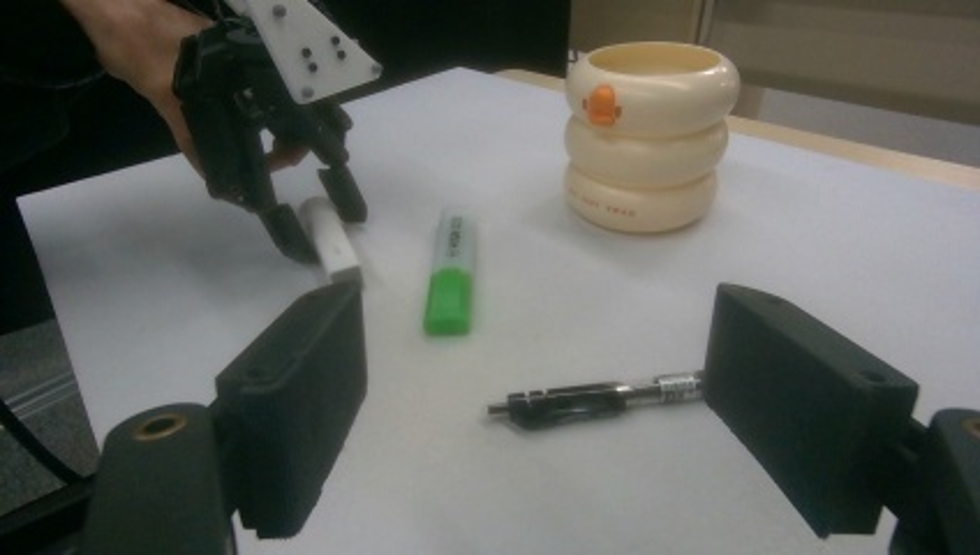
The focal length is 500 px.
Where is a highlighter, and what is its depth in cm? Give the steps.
Position in the image: (451, 280)
Edge pixels: (434, 271), (473, 273)
Size in the image = √((473 - 434)² + (273 - 271)²) = 39 px
Physical size ≈ 2.2 cm
Distance = focal length · physical size / size in the image = 500 · 2.2 / 39 = 28.2 cm
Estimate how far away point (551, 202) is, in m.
0.372
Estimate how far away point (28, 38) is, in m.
0.281
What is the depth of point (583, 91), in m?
0.296
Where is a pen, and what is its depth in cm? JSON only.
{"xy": [539, 410], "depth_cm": 21.4}
